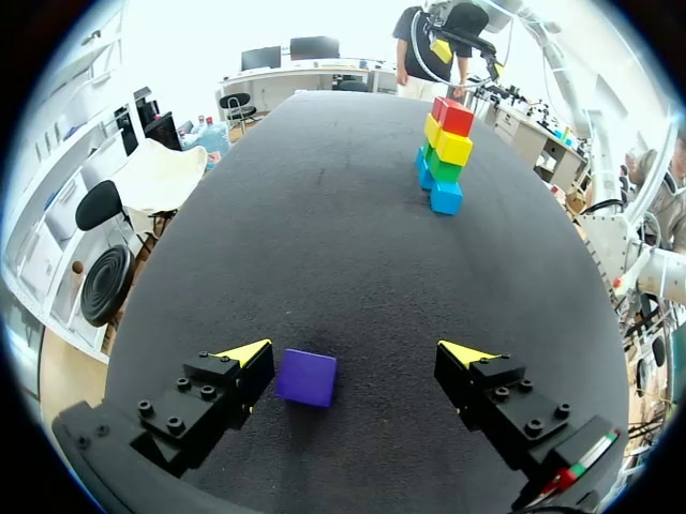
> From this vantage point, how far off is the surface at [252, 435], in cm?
Looks like 10.6 centimetres.
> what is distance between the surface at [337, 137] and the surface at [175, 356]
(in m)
0.396 metres
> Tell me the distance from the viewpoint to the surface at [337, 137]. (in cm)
Roughly 36.1 centimetres from the viewpoint.
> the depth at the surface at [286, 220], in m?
About 0.226 metres.
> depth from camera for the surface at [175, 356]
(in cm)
Around 12.9 centimetres.
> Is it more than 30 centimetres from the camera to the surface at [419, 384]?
no
